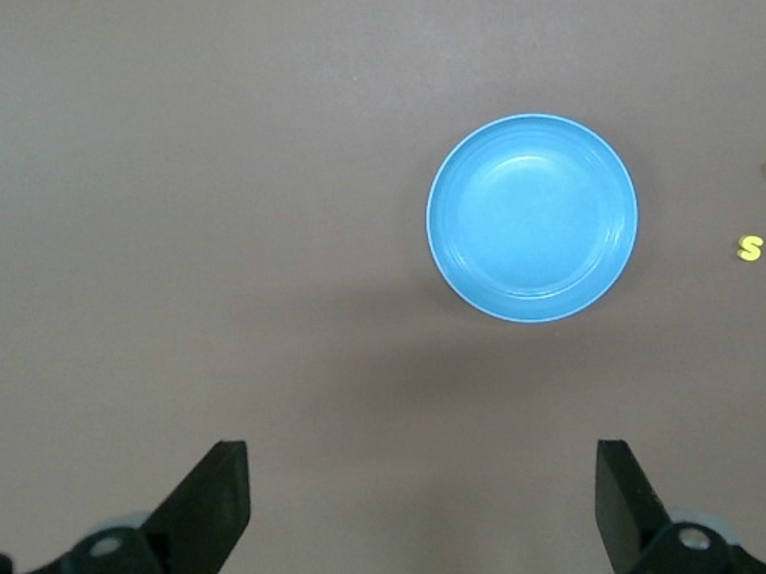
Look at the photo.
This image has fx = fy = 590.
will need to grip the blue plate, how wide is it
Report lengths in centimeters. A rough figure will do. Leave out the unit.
20
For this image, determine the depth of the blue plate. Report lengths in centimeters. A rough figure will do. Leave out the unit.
57
